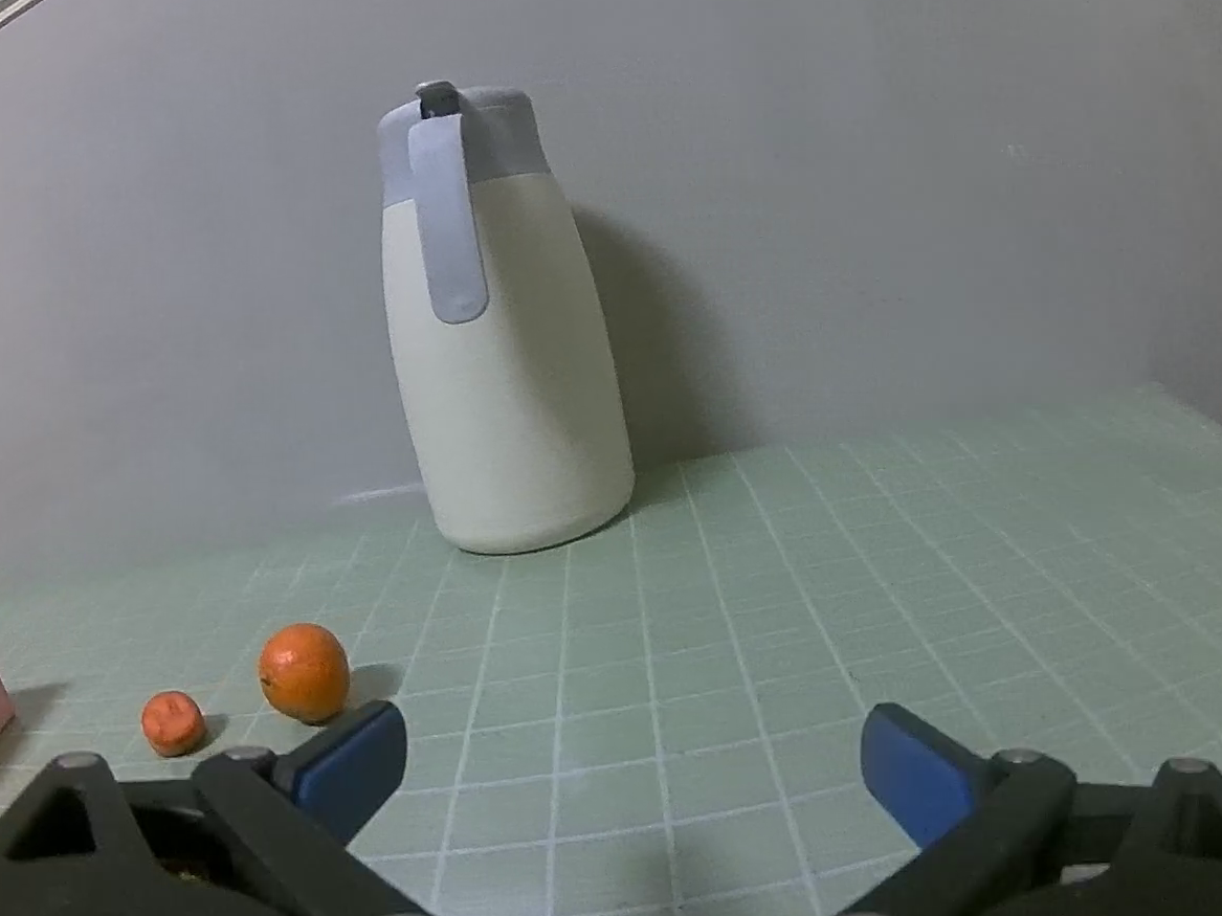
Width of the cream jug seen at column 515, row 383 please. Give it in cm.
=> 12.3 centimetres
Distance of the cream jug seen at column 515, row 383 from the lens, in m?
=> 0.411 metres
